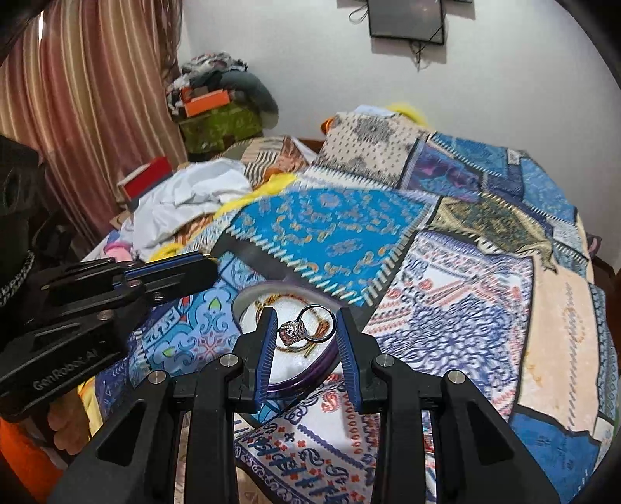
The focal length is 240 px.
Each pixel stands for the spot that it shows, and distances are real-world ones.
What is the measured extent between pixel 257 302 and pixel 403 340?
0.445 feet

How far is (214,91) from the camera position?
114.2 centimetres

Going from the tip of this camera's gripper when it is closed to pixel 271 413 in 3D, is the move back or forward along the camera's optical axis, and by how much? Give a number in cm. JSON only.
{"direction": "forward", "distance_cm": 2.7}

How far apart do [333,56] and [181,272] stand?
1.522 m

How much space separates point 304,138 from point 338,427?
3.273ft

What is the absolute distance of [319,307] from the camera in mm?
204

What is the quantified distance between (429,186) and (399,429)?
21.72 inches

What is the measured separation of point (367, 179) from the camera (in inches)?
19.44

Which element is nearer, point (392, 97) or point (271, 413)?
point (271, 413)

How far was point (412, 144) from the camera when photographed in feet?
1.628

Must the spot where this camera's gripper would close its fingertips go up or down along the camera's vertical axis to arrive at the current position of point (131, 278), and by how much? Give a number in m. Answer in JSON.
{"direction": "up", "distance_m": 0.025}

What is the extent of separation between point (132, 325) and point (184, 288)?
40 millimetres

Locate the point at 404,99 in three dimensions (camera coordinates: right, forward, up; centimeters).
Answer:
(57.1, 104.5, 88.3)

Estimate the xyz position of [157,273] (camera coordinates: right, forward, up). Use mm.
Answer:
(-74, 107, -8)

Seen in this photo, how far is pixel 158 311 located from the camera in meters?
0.264

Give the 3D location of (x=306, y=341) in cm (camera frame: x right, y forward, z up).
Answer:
(0.3, 18.5, -6.8)

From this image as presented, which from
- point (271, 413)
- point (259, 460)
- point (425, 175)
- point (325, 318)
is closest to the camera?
point (259, 460)

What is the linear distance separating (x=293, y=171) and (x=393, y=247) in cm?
74.2

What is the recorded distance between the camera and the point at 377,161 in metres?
0.491

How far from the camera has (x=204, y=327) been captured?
0.222 metres

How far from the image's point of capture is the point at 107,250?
1.718 feet

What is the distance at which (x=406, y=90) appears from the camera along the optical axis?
39.46 inches

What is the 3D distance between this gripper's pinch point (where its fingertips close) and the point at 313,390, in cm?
8.1

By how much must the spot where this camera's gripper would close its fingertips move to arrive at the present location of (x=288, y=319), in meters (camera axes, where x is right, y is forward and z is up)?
(-0.013, 0.072, -0.018)

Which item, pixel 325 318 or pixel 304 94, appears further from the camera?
pixel 304 94

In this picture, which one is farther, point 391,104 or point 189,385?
point 391,104

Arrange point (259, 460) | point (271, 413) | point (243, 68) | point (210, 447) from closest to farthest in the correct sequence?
point (210, 447), point (259, 460), point (271, 413), point (243, 68)
